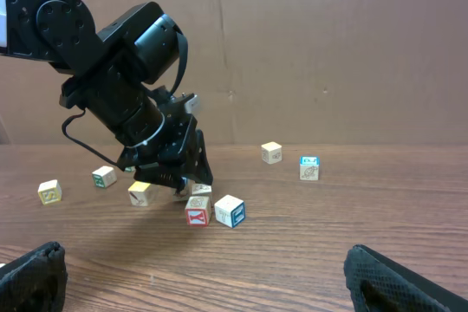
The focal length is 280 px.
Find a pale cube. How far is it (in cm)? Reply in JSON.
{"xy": [230, 204], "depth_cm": 39.0}
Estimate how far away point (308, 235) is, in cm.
35.8
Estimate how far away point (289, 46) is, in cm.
53.2
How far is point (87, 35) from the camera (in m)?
0.239
